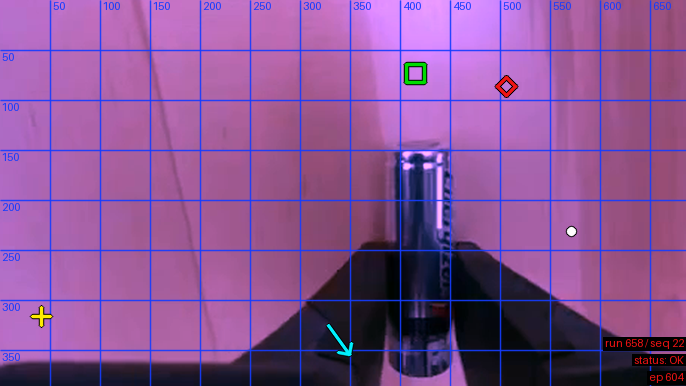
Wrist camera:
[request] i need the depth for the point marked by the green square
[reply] 9.4 cm
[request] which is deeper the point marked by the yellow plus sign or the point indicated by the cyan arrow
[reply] The point marked by the yellow plus sign
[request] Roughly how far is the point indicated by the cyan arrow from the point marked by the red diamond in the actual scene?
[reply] 6.2 cm
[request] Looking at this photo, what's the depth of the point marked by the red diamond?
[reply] 9.5 cm
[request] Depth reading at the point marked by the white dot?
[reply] 10.4 cm
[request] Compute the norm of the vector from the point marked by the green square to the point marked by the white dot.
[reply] 4.9 cm
